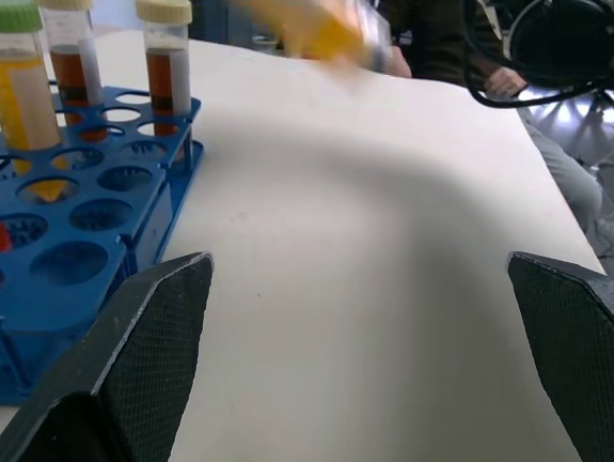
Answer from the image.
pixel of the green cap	(9, 14)
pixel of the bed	Not in frame.
